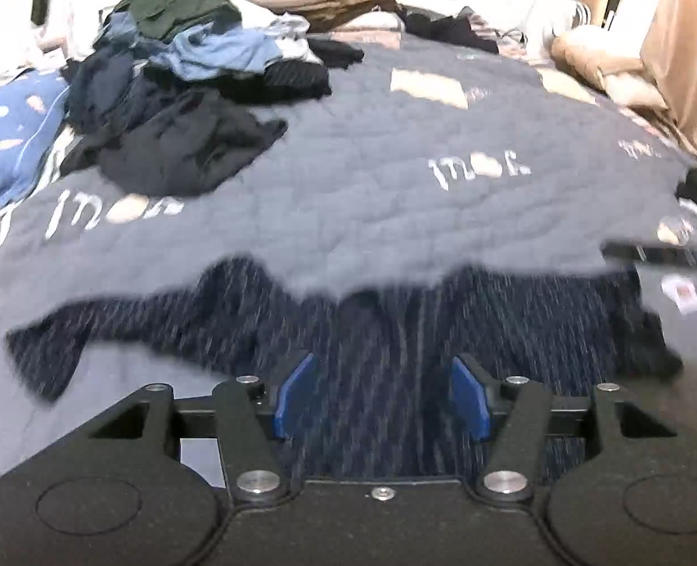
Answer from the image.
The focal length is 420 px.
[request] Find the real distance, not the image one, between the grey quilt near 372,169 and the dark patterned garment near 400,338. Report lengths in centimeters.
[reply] I'd say 32.4 centimeters.
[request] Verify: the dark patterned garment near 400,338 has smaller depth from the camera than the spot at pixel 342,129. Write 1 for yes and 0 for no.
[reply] 1
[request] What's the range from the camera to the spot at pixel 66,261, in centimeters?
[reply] Estimated at 42.6 centimeters.
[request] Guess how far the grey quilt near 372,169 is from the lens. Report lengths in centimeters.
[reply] 61.6 centimeters, roughly.
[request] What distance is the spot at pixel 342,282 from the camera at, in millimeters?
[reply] It's 438 millimeters away.
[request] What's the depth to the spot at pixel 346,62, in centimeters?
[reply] Roughly 101.8 centimeters from the viewpoint.
